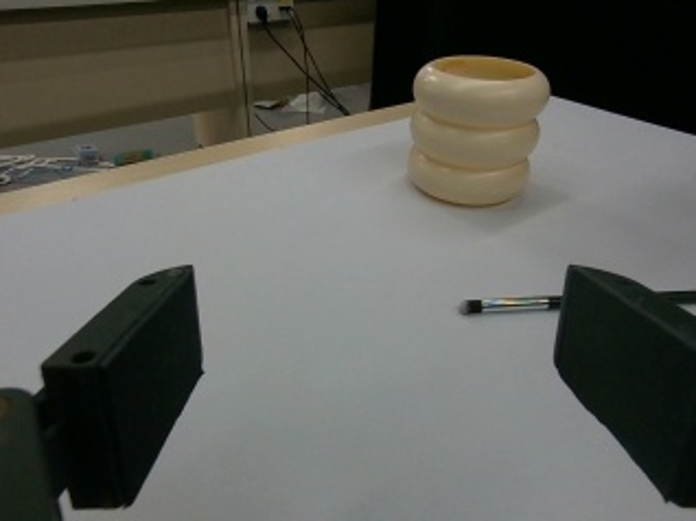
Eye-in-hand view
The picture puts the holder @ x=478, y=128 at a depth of 0.35 meters.
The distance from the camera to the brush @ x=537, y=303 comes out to 0.29 meters.
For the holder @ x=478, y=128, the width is 0.10 meters.
